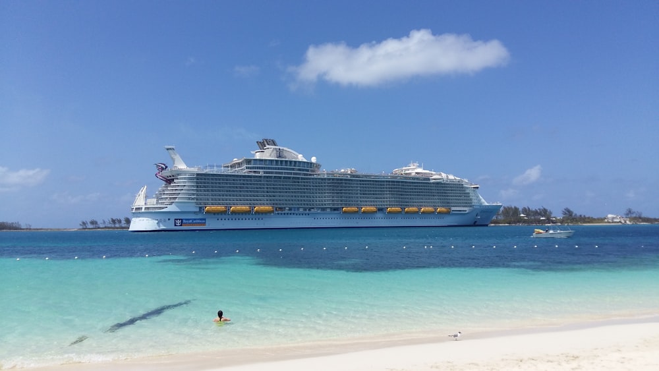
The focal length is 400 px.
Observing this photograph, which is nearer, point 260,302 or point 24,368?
point 24,368

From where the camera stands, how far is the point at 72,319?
11.8 metres

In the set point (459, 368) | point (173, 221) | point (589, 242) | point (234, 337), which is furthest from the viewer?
point (173, 221)

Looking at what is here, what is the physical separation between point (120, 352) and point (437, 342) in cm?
706

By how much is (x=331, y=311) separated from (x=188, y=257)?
63.5 feet

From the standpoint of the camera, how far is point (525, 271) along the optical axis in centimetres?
2044

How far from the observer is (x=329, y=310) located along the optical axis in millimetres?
12336

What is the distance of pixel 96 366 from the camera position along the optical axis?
8.00 meters

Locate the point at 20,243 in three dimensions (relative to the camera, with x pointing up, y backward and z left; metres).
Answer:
(-8.58, -59.12, 45.79)

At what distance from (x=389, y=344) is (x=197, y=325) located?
545 centimetres

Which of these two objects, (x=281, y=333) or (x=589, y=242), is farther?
(x=589, y=242)

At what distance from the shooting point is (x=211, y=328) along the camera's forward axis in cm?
1071

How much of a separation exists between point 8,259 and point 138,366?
31.6 metres

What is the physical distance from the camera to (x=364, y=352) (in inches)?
326

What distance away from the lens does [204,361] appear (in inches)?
318

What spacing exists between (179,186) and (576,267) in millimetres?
58534

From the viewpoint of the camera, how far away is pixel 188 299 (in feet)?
47.3

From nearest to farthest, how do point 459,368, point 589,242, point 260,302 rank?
1. point 459,368
2. point 260,302
3. point 589,242

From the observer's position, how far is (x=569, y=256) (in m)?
28.0

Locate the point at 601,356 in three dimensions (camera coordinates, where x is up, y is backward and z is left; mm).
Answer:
(-3192, -7441, -5063)

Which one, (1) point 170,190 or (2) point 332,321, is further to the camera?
(1) point 170,190

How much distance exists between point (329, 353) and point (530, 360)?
3861 mm

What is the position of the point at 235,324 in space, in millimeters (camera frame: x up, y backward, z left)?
(-3861, -11094, 2608)
